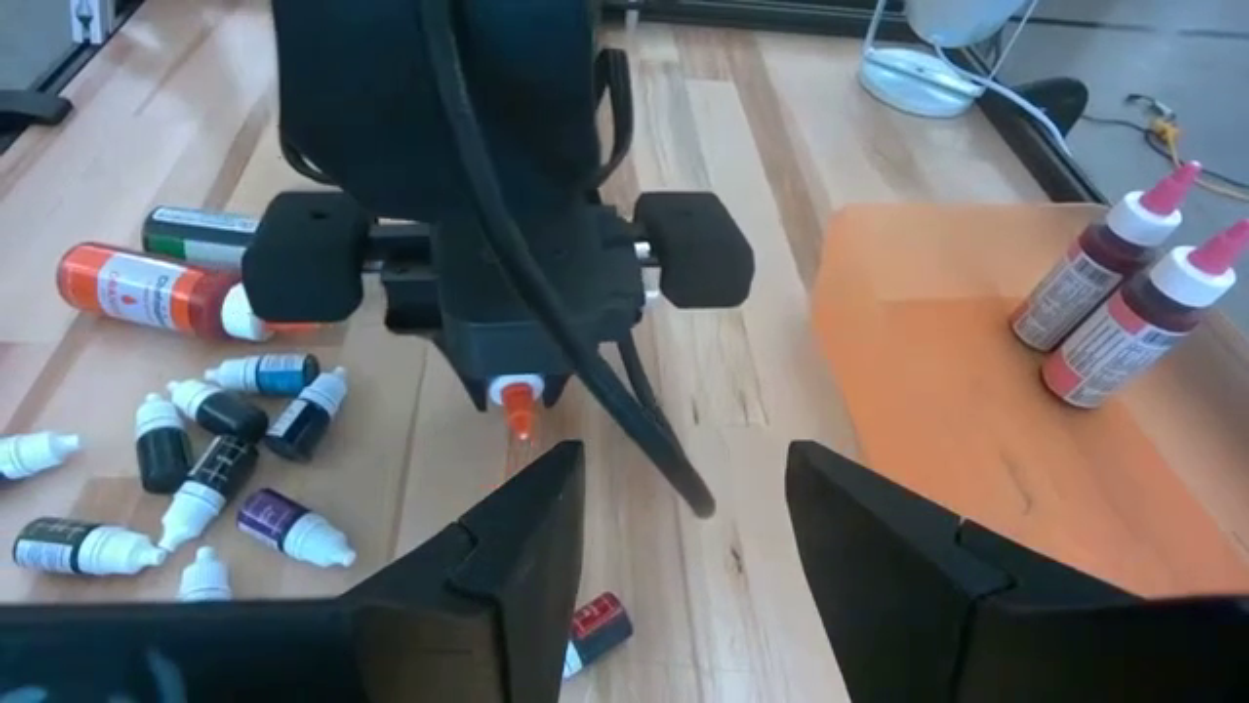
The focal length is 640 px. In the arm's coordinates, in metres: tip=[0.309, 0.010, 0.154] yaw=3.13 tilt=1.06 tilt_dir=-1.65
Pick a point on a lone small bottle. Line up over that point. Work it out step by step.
Lone small bottle: pixel (594, 625)
Where the gripper would land: (596, 690)
Offset right in the image: about -0.003 m
Offset up in the image: about 0.018 m
Image right, in the arm's axes = (cos(yaw), sin(yaw)) = (cos(3.13), sin(3.13)) = (-1.000, 0.012)
Image up, in the arm's axes = (-sin(yaw), cos(yaw)) = (-0.012, -1.000)
Move = offset right * image right + offset up * image up = -0.003 * (-1.000, 0.012) + 0.018 * (-0.012, -1.000) = (0.003, -0.018) m
New position = tip + move = (0.309, 0.010) + (0.003, -0.018) = (0.312, -0.008) m
Distance to move = sqrt(0.003^2 + (-0.018)^2) = 0.018 m
Lined up already (within 0.02 m)? 0.018 < 0.02, so yes
